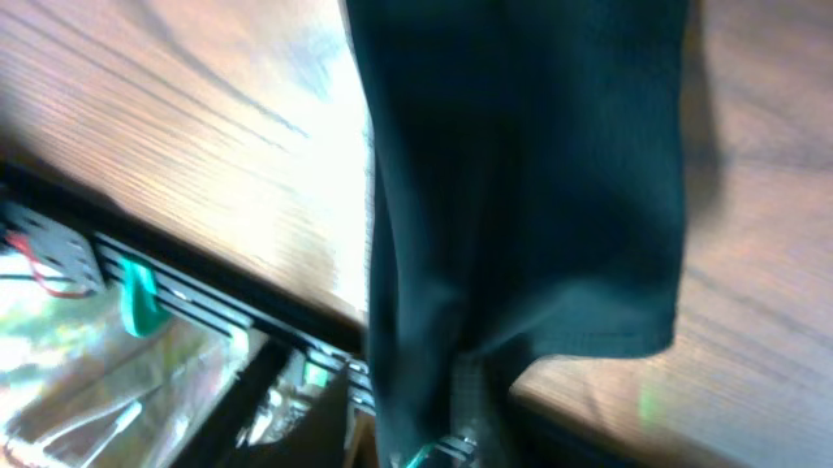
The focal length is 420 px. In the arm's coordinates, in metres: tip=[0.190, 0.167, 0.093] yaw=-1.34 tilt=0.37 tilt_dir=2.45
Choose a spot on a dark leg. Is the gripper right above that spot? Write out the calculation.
Dark leg: at (522, 195)
Where the gripper would land: (484, 183)
Error right in the picture ≈ 0.015 m
Error up in the picture ≈ -0.005 m
Picture right, in the arm's axes = (cos(yaw), sin(yaw)) = (cos(-1.34), sin(-1.34)) = (0.229, -0.973)
Picture up, in the arm's axes = (-sin(yaw), cos(yaw)) = (0.973, 0.229)
Move = error right × picture right + error up × picture up = 0.015 × (0.229, -0.973) + (-0.005) × (0.973, 0.229) = (-0.001, -0.016) m
Goal = tip + move = (0.190, 0.167) + (-0.001, -0.016) = (0.189, 0.151) m
Length of the move = √((-0.001)² + (-0.016)²) = 0.016 m
Lined up (within 0.02 m)? 0.016 < 0.02, so yes
